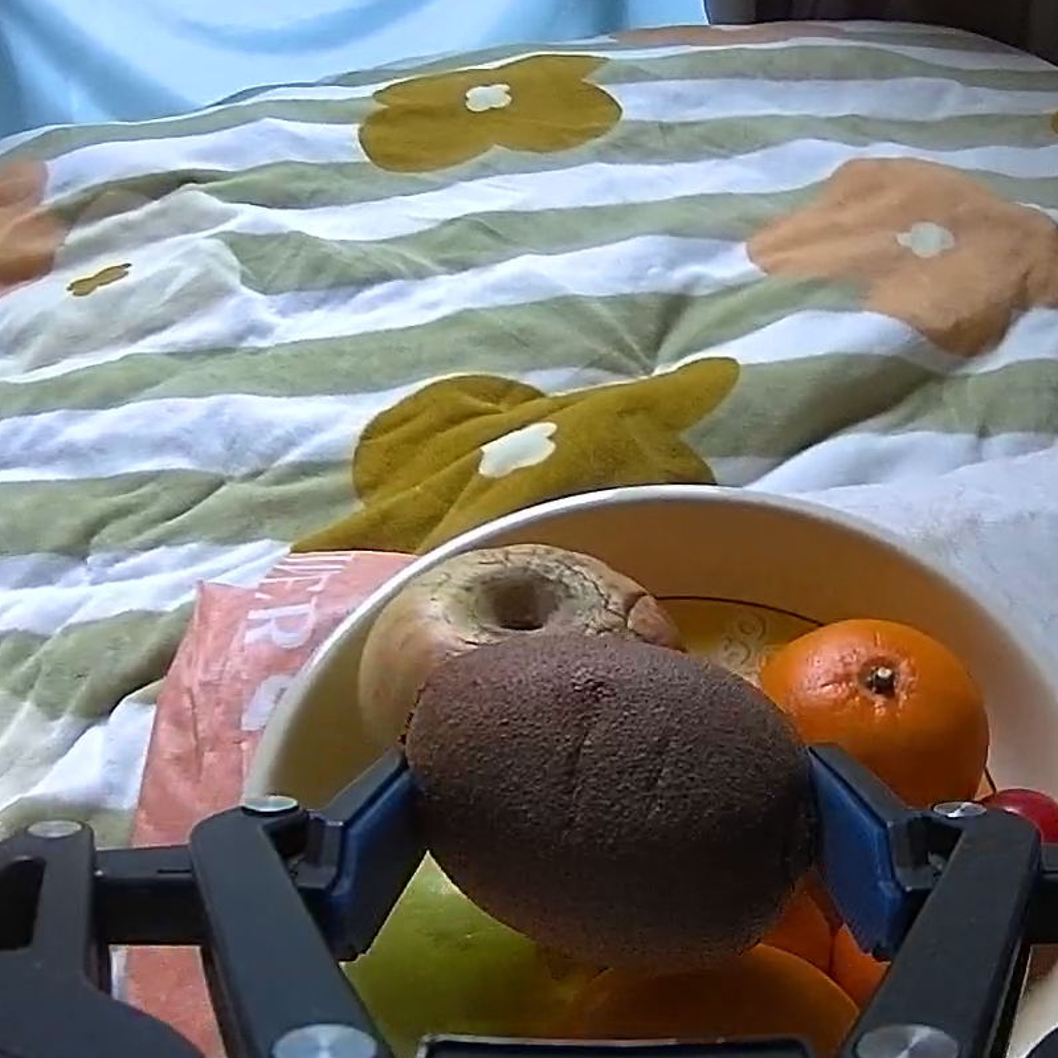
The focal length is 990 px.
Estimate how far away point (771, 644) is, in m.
0.264
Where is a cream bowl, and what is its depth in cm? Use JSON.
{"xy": [1007, 685], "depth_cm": 23.1}
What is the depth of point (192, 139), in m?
0.904
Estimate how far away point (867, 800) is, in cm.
11.5
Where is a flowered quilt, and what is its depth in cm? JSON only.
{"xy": [503, 260], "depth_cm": 76.3}
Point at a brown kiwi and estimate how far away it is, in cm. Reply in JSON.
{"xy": [611, 800], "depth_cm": 12.2}
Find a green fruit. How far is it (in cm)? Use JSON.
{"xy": [452, 968], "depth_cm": 16.7}
